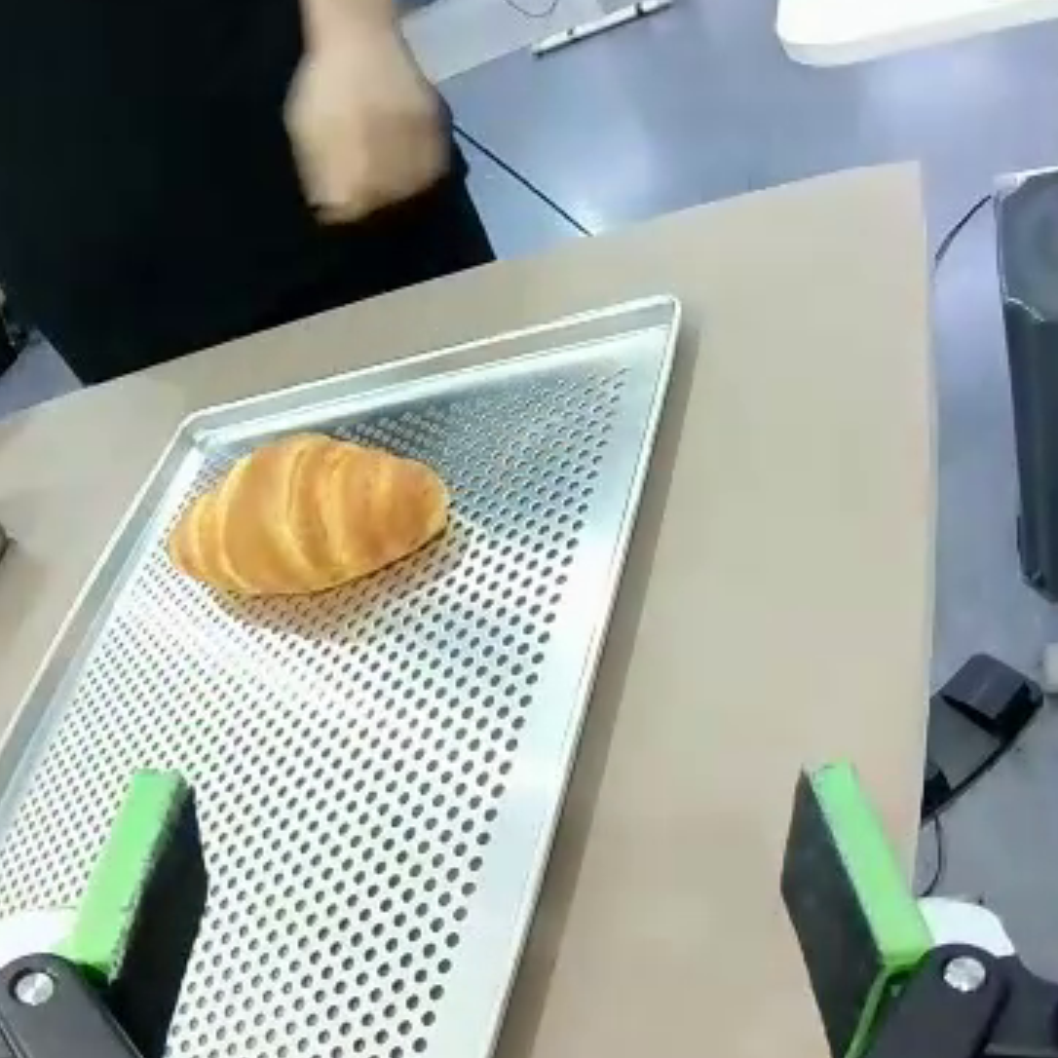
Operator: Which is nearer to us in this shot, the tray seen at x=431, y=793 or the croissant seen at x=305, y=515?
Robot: tray
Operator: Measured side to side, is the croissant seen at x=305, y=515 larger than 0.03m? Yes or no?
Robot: Yes
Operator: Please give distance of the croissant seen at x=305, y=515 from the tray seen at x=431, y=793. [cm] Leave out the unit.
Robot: 12.6
